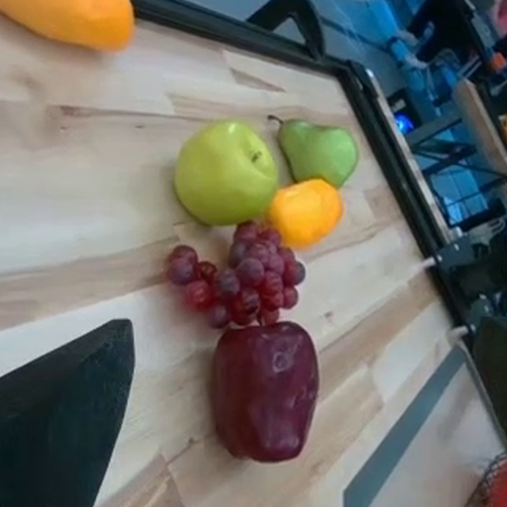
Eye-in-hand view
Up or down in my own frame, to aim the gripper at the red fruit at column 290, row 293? down
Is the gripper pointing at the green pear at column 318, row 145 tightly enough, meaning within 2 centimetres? no
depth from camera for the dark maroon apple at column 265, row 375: ~29.8 centimetres
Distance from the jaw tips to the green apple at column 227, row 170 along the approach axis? ~26.0 centimetres
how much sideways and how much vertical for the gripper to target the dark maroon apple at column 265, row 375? left 0.7 centimetres, down 11.4 centimetres
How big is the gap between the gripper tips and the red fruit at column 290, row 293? ~26.3 centimetres
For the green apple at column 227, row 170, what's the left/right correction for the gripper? left 3.3 centimetres
